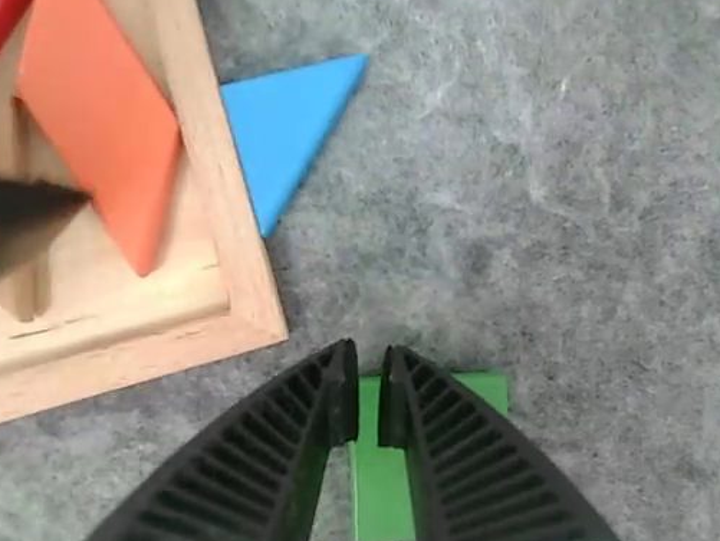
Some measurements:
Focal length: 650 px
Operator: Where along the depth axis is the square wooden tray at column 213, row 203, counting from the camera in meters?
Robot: Roughly 0.147 m from the viewpoint.
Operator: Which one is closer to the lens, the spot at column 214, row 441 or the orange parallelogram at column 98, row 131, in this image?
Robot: It looks like the spot at column 214, row 441 is nearer.
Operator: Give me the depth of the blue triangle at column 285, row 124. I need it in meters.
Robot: The blue triangle at column 285, row 124 sits about 0.148 m away.
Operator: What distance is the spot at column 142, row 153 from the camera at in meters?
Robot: Depth: 0.145 m.
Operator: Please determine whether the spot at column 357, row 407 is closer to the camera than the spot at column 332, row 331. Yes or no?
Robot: Yes
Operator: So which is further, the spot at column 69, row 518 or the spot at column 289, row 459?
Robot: The spot at column 69, row 518 is more distant.
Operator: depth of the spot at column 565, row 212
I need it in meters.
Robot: Roughly 0.156 m.
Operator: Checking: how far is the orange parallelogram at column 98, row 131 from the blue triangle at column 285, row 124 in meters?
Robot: Around 0.040 m, point to point.
